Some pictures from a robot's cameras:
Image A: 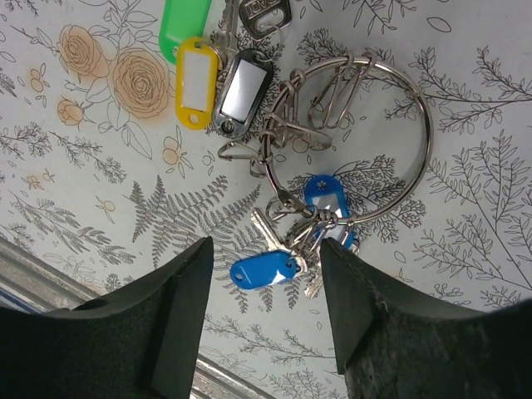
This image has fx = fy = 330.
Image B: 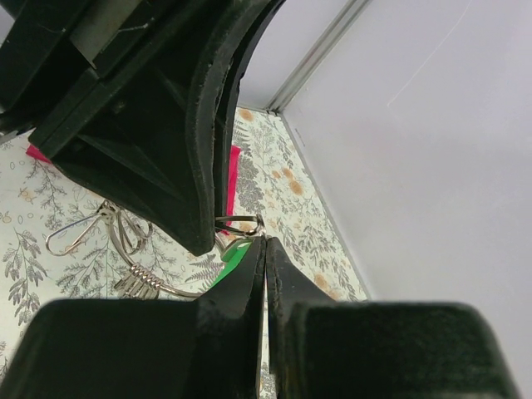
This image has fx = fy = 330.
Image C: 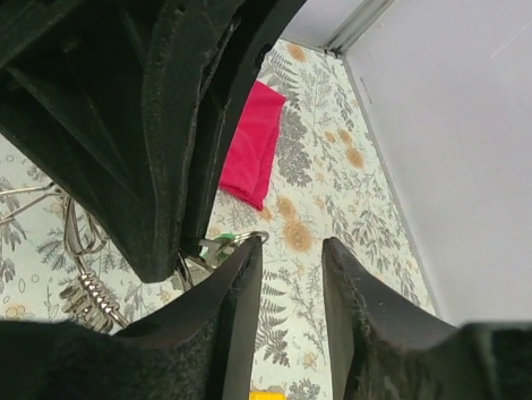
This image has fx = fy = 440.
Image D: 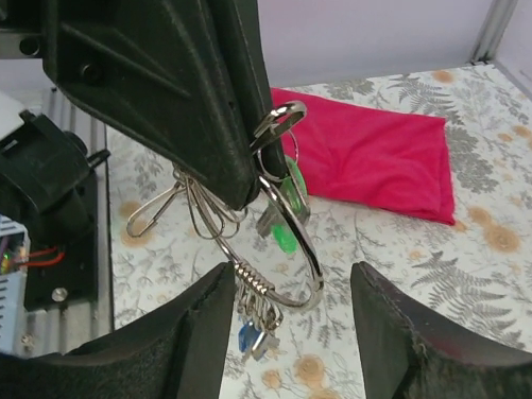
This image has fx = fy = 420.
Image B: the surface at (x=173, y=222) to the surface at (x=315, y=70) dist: 76.5 cm
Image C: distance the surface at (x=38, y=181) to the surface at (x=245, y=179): 22.1 cm
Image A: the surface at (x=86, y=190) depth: 22.9 cm
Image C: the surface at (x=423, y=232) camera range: 72.8 cm
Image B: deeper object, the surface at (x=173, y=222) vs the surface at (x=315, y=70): the surface at (x=315, y=70)
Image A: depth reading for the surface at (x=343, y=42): 15.4 cm
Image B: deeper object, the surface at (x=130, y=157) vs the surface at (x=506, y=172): the surface at (x=506, y=172)
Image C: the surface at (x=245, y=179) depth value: 54.0 cm
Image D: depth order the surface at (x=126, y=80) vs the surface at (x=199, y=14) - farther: the surface at (x=126, y=80)
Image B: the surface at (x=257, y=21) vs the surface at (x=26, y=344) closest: the surface at (x=26, y=344)
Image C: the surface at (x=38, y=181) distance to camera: 42.3 cm
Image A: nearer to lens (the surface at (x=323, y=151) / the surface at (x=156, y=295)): the surface at (x=156, y=295)
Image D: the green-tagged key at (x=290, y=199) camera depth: 13.6 cm
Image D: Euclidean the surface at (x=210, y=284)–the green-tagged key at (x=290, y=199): 3.8 cm
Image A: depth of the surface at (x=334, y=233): 19.2 cm
